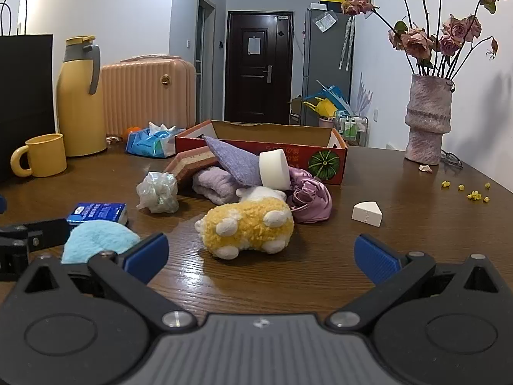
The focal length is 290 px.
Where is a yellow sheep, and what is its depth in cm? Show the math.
Location: (248, 227)
Edges: (196, 230), (292, 216)
Size in pixels = √((292 − 196)² + (230 − 216)²) = 97 px
True size ≈ 10.4 cm
Depth = focal length × true size / size in pixels = 290 × 10.4 / 97 = 31.1 cm
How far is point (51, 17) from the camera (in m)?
2.710
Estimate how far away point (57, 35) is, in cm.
278.6
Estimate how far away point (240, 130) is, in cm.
75.1
